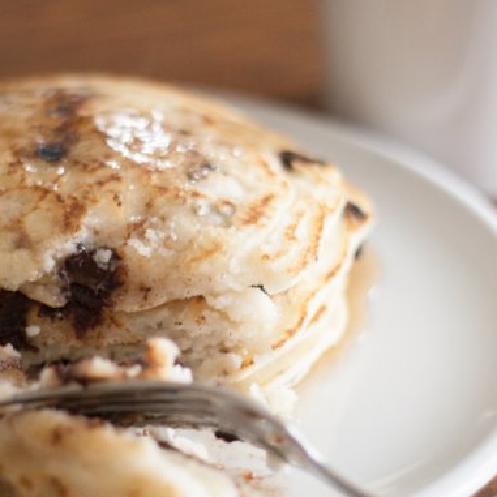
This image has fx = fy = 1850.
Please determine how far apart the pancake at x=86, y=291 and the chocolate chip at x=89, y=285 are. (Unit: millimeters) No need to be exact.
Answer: 2 millimeters.
